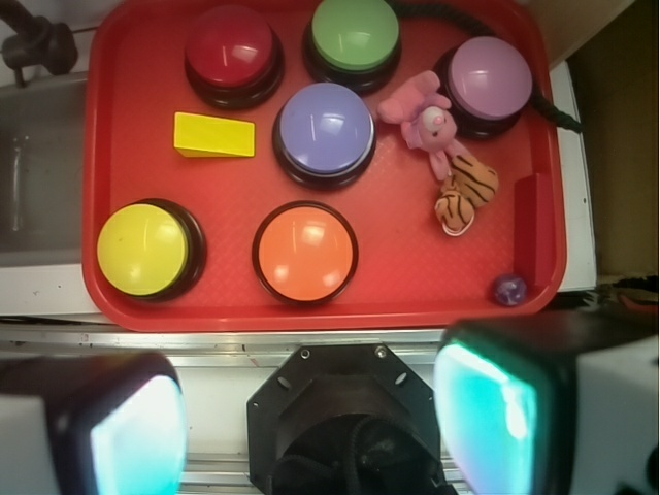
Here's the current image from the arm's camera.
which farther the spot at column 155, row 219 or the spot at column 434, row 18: the spot at column 434, row 18
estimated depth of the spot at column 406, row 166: 295 mm
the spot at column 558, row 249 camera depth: 273 mm
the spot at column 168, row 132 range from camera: 294 mm
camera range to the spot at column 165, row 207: 267 mm
